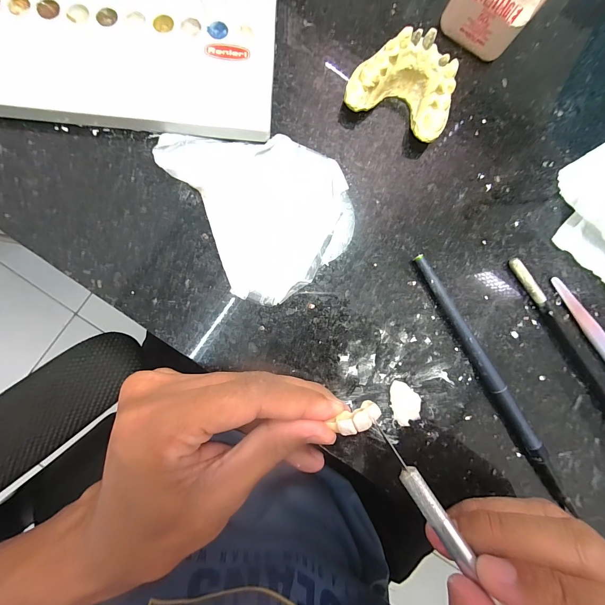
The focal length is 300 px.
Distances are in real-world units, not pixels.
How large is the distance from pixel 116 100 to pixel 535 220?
240mm

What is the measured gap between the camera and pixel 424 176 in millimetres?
170

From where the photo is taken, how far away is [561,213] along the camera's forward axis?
0.174m

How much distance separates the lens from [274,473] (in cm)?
32.7

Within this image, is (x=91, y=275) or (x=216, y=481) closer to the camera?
(x=216, y=481)

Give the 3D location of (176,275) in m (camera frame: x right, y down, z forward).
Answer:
(-0.066, -0.014, 0.157)

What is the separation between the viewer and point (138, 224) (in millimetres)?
157

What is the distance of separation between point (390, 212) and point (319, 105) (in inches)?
2.84

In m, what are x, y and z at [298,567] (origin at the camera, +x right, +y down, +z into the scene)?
(-0.003, 0.215, 0.240)

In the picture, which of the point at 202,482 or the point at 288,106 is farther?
the point at 288,106

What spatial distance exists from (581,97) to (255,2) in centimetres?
19.8

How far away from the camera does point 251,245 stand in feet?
0.529

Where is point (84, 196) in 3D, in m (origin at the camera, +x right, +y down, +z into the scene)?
(-0.114, -0.055, 0.155)

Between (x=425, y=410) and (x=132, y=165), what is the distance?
20.6 cm

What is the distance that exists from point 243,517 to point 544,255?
0.320 meters

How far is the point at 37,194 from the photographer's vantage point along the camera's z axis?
152 mm

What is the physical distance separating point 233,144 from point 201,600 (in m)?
0.293

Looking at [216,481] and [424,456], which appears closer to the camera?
[216,481]

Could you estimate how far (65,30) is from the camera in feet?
0.485

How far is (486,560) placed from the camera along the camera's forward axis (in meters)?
0.107

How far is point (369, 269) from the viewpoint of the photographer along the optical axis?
16.6 centimetres
